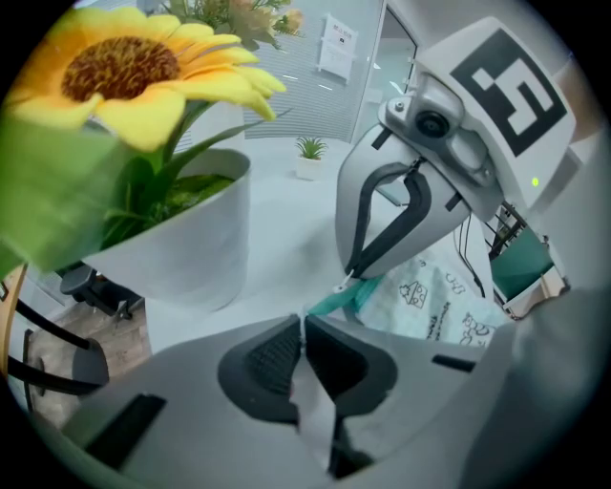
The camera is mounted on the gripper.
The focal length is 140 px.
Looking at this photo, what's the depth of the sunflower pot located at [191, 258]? 4.4 cm, roughly.
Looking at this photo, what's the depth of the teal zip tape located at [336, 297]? 11.9 cm, roughly.
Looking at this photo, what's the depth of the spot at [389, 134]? 7.2 cm, roughly.
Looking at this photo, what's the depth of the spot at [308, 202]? 22.8 cm, roughly.
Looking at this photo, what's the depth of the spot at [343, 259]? 11.3 cm, roughly.
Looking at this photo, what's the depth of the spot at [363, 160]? 8.4 cm, roughly.
